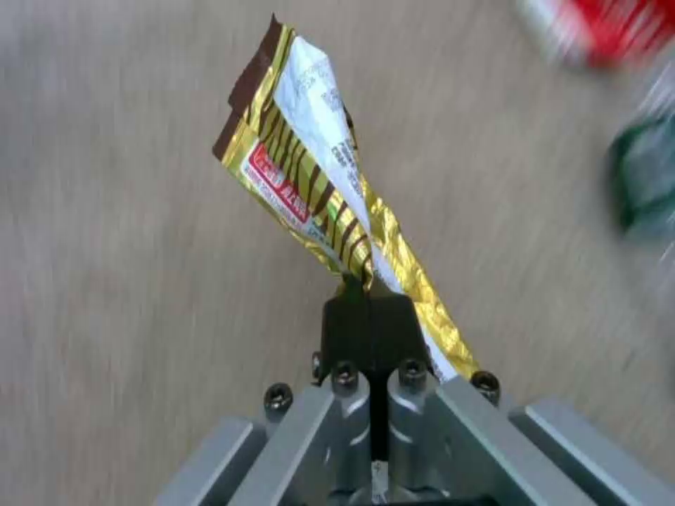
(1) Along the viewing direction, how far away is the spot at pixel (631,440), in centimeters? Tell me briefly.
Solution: From where the picture was taken, the spot at pixel (631,440) is about 24.1 centimeters away.
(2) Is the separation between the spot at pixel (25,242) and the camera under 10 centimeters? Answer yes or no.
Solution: no
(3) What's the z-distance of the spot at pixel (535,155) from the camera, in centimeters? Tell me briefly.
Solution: From where the picture was taken, the spot at pixel (535,155) is about 30.2 centimeters away.
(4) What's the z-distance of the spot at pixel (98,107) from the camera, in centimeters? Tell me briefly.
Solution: The depth of the spot at pixel (98,107) is 27.7 centimeters.
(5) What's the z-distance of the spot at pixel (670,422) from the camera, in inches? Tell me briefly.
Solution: The spot at pixel (670,422) appears at a camera distance of 9.7 inches.
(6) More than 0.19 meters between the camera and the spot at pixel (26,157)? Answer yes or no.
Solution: yes
